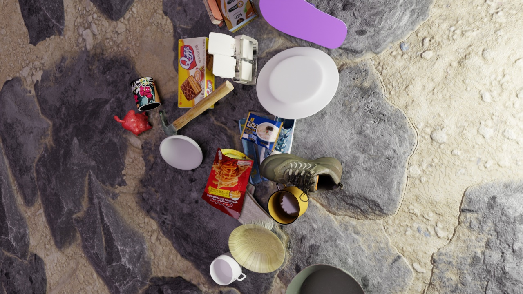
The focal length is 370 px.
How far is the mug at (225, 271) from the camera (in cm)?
123.5
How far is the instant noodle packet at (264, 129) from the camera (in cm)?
110.5
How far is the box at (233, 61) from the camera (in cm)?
113.1
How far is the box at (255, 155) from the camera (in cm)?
116.8
